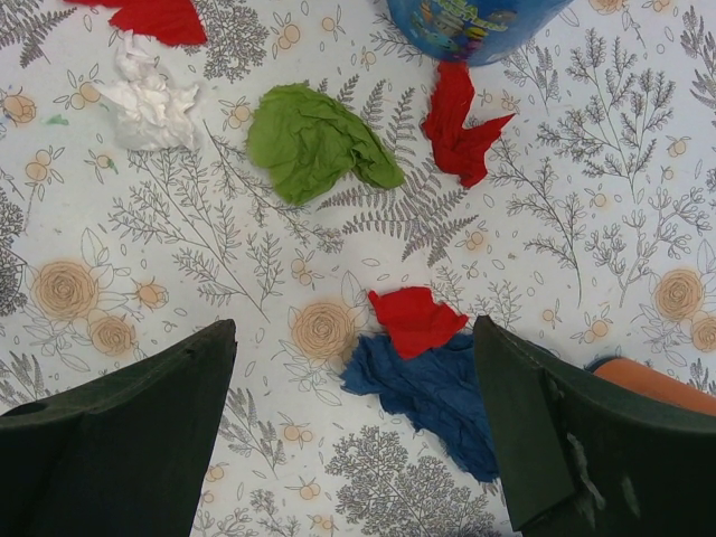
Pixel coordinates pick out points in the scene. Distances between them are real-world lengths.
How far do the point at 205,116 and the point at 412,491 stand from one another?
0.301 metres

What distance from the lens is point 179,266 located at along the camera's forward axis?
0.955ft

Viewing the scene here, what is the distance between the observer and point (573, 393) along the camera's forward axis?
0.086 metres

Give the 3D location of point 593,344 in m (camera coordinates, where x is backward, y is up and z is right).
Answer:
(-0.324, -0.052, 0.174)

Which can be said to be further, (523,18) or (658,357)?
(658,357)

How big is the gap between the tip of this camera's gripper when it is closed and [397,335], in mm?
141

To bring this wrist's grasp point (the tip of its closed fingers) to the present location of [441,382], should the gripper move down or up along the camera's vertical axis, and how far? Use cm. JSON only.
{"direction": "down", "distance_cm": 5.4}

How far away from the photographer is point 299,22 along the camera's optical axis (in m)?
0.279

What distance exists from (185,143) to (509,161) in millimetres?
212

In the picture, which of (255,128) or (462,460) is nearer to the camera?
(255,128)

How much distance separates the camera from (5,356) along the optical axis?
0.288m

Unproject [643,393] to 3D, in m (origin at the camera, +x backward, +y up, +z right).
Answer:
(-0.271, -0.075, 0.178)

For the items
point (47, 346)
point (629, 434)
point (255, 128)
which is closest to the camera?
point (629, 434)

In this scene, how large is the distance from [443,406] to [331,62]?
0.239m

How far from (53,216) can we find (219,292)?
0.380 ft

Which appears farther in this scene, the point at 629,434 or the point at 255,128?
the point at 255,128

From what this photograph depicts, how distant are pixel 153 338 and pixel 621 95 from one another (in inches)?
14.30

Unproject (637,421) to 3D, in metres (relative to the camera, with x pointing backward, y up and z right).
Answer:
(-0.069, -0.023, 0.044)

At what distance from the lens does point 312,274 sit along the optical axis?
0.983 ft

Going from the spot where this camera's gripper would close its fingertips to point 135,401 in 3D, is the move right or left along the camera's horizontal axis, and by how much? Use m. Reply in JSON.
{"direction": "left", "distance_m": 0.041}

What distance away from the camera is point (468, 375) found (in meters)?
0.306

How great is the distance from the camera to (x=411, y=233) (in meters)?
0.302

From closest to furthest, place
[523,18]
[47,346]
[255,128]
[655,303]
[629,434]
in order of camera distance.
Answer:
[629,434]
[523,18]
[255,128]
[47,346]
[655,303]

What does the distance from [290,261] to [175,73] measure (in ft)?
0.458

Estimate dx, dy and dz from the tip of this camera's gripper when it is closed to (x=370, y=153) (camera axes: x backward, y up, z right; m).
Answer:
(-0.122, 0.093, 0.009)

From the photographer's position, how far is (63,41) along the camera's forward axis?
0.269 metres

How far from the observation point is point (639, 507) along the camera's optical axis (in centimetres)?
6.4
